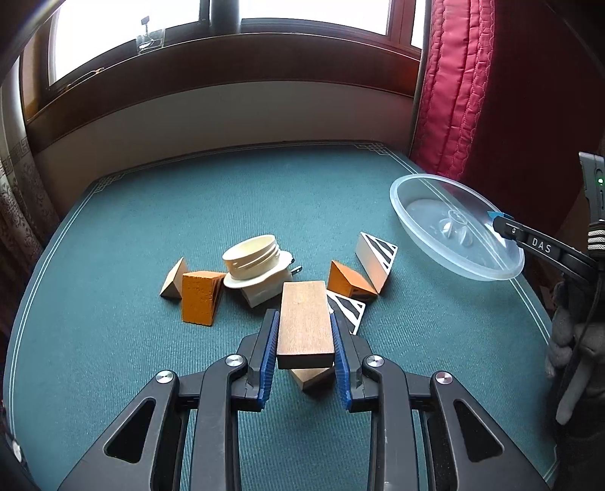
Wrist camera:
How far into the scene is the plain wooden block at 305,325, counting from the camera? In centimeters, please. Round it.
11 cm

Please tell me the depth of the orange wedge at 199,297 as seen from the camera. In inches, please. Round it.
7 in

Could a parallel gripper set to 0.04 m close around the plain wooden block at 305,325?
Yes

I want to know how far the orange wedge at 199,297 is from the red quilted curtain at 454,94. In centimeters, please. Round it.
51 cm

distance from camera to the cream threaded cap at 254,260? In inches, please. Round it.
7 in

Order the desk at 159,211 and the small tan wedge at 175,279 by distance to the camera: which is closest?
The small tan wedge

